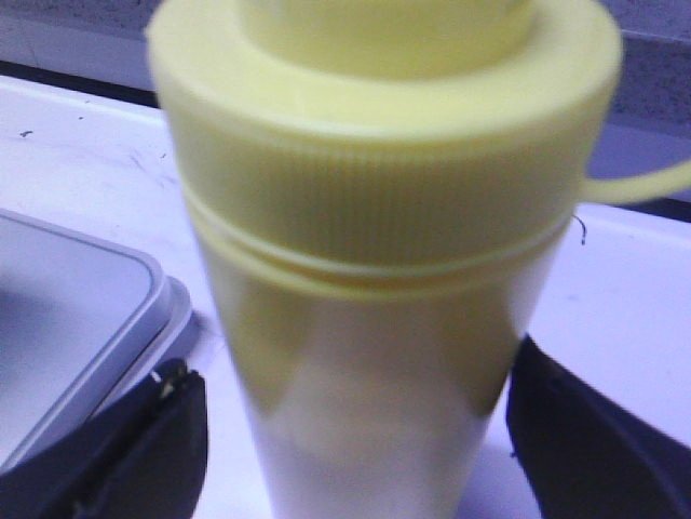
Operator: Where along the depth axis is the spot at (x=242, y=109), counting from the camera?
Robot: 78 millimetres.
Operator: Say which is nearer to the lens: the spot at (x=558, y=497) or the spot at (x=89, y=496).
Robot: The spot at (x=89, y=496).
Operator: Tell me if the spot at (x=344, y=258) is beyond 120 millimetres from the camera. Answer yes or no.
Robot: No.
Operator: How far do you reckon the spot at (x=242, y=109) is from the spot at (x=89, y=496)?
Robot: 56 millimetres.
Operator: is the spot at (x=327, y=37) further away than 200 millimetres from cam
Answer yes or no.
Robot: No.
Operator: Measure the straight-line distance from the spot at (x=558, y=497) to the spot at (x=327, y=37).
Robot: 86 millimetres.
Operator: Give the depth of the spot at (x=530, y=214) relative to the camera.
Robot: 90 millimetres.
